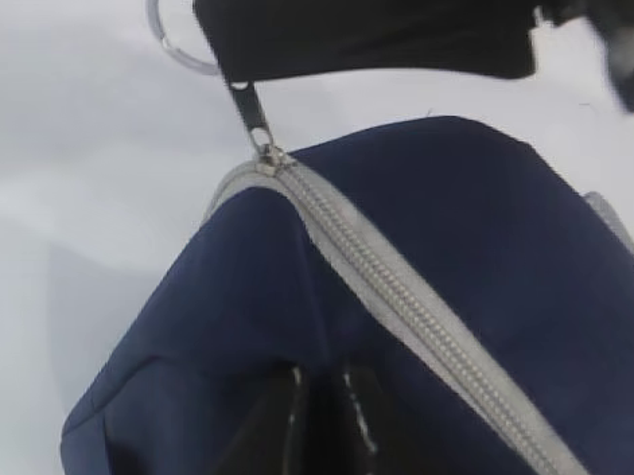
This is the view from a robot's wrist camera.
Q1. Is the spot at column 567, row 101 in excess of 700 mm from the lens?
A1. Nope

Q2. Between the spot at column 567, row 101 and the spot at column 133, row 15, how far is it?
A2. 314 mm

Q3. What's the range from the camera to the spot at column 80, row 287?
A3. 374 mm

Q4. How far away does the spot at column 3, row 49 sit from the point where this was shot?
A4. 435 mm

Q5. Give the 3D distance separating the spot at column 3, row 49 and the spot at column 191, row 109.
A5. 129 mm

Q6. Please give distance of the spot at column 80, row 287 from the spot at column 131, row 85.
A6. 143 mm

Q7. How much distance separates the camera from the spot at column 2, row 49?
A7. 435 mm

